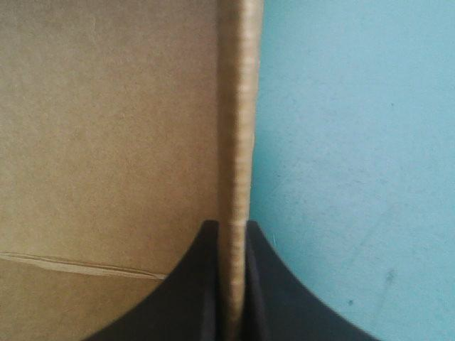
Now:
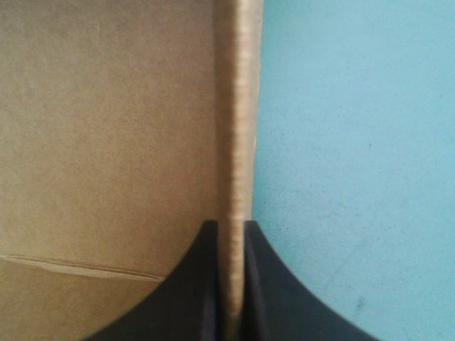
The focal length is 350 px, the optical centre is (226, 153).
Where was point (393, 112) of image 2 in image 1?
[416, 66]
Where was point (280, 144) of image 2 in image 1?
[292, 112]
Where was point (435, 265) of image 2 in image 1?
out of view
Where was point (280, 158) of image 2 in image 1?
[293, 126]
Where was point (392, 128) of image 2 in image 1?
[416, 84]
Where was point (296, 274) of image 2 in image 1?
[318, 248]
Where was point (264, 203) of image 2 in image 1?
[279, 176]
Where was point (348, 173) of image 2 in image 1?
[369, 137]
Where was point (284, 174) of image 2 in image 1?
[298, 143]
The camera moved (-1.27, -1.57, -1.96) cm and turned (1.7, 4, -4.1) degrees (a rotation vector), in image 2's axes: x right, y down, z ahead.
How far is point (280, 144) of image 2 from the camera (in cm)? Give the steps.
Match in image 1: (292, 112)
Lens distortion: small
With the camera's turn undone = (292, 112) rotated by (-1.7, -4, 4.1) degrees = (269, 127)
Shift in y = 127 − 144 = -17 px
Pixels from centre = 127 − 153 = -26 px
Depth = (focal length × move down − pixels from centre × move ahead) / shift = (350 × (-1.57) − (-26) × (-1.96)) / (-17) = (-549.5 − 50.96) / (-17) = -600.46 / (-17) = 35.3 cm
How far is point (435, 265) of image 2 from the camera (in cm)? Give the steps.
Match in image 1: out of view, so can't triangulate
Depth by eye ≈ 31.5 cm
